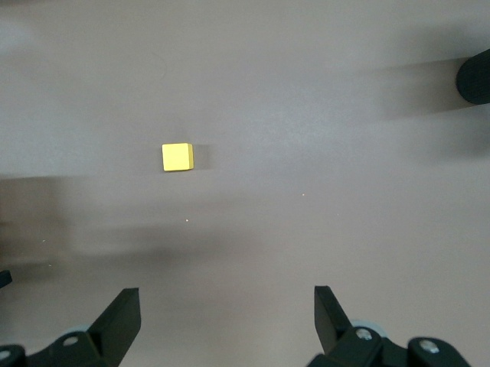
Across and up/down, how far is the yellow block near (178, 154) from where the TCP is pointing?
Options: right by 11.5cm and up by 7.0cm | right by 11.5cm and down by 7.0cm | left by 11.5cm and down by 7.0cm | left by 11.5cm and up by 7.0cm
left by 11.5cm and up by 7.0cm
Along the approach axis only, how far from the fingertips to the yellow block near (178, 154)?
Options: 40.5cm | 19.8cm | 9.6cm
40.5cm
